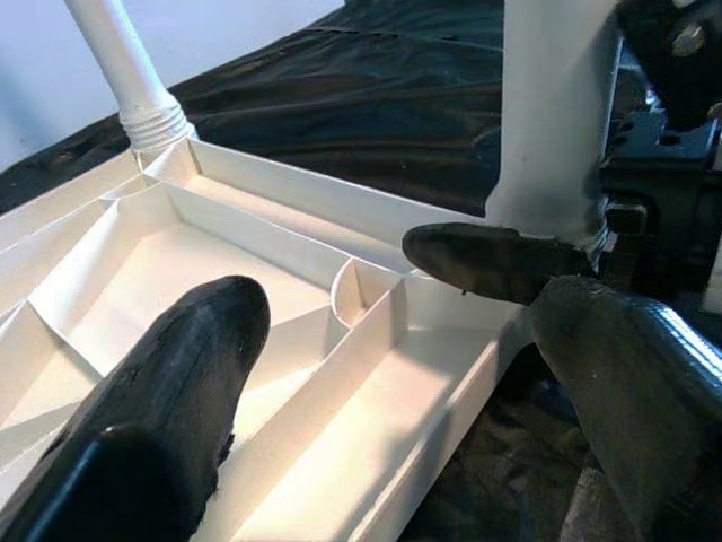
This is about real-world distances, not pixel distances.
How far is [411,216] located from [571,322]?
188 mm

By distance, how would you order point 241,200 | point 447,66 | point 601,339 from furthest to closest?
point 447,66 > point 241,200 > point 601,339

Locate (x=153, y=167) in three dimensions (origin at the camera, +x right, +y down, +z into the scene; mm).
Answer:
(-176, -84, 373)

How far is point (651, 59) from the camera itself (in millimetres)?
121

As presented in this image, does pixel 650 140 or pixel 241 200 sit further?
pixel 241 200

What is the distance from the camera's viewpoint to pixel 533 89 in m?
0.153

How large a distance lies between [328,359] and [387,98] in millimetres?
374

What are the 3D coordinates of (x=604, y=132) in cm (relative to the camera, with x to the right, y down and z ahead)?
(8.5, -4.9, 16.0)

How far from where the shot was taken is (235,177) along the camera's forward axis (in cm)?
38.8

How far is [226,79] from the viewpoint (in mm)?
640

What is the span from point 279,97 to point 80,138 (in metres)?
0.254

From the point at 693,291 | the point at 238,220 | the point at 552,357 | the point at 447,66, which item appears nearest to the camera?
the point at 552,357

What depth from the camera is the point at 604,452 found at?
0.258 feet

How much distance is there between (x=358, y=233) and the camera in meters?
0.311

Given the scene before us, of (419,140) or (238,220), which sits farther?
(419,140)

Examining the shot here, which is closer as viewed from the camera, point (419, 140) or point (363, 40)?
point (419, 140)

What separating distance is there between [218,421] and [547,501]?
0.473ft

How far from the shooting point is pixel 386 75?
1.781 ft

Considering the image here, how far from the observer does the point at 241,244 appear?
0.317 m

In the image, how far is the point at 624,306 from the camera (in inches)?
2.88

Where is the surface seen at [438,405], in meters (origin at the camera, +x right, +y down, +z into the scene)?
(0.032, 0.061, 0.199)

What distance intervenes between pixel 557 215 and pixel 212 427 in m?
0.150

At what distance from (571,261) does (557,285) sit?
0.210 ft
